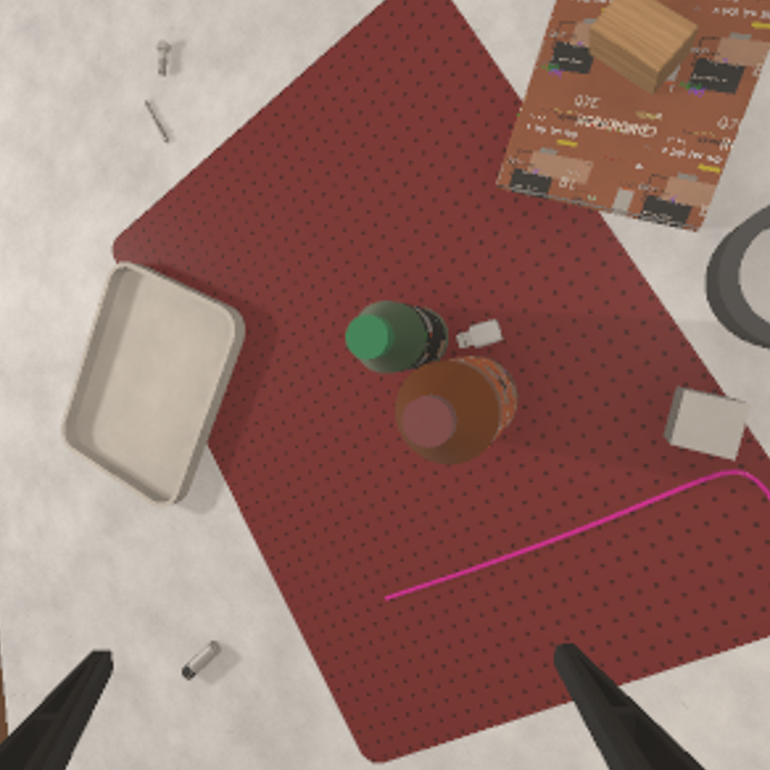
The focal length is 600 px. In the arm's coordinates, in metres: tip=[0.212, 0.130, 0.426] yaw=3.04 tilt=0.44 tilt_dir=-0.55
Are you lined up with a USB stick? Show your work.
USB stick: at (481, 336)
Going straight down, the gripper lands at: (513, 427)
Gap right in the image ≈ -0.024 m
Gap up in the image ≈ 0.076 m
Image right, in the arm's axes = (cos(yaw), sin(yaw)) = (cos(3.04), sin(3.04)) = (-0.995, 0.101)
Image up, in the arm's axes = (-sin(yaw), cos(yaw)) = (-0.101, -0.995)
Move = gap right · image right + gap up · image up = -0.024 · (-0.995, 0.101) + 0.076 · (-0.101, -0.995) = (0.016, -0.078) m
Target = tip + move = (0.212, 0.130) + (0.016, -0.078) = (0.228, 0.052) m
Length of the move = √(0.016² + (-0.078)²) = 0.080 m
Lined up (within 0.02 m)? 0.080 ≥ 0.02, so no
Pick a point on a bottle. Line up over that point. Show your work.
Bottle: at (465, 402)
Going straight down, the gripper lands at: (513, 427)
Gap right in the image ≈ -0.013 m
Gap up in the image ≈ 0.034 m
Image right, in the arm's axes = (cos(yaw), sin(yaw)) = (cos(3.04), sin(3.04)) = (-0.995, 0.101)
Image up, in the arm's axes = (-sin(yaw), cos(yaw)) = (-0.101, -0.995)
Move = gap right · image right + gap up · image up = -0.013 · (-0.995, 0.101) + 0.034 · (-0.101, -0.995) = (0.010, -0.035) m
Target = tip + move = (0.212, 0.130) + (0.010, -0.035) = (0.222, 0.095) m
Length of the move = √(0.010² + (-0.035)²) = 0.036 m
Lined up before moving (within 0.02 m)? 0.036 ≥ 0.02, so no
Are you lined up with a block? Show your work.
Block: at (705, 423)
Going straight down, the gripper lands at: (513, 427)
Gap right in the image ≈ 0.128 m
Gap up in the image ≈ 0.013 m
Image right, in the arm's axes = (cos(yaw), sin(yaw)) = (cos(3.04), sin(3.04)) = (-0.995, 0.101)
Image up, in the arm's axes = (-sin(yaw), cos(yaw)) = (-0.101, -0.995)
Move = gap right · image right + gap up · image up = 0.128 · (-0.995, 0.101) + 0.013 · (-0.101, -0.995) = (-0.129, 0.000) m
Target = tip + move = (0.212, 0.130) + (-0.129, 0.000) = (0.083, 0.130) m
Length of the move = √((-0.129)² + 0.000²) = 0.129 m
Lined up (within 0.02 m)? 0.129 ≥ 0.02, so no
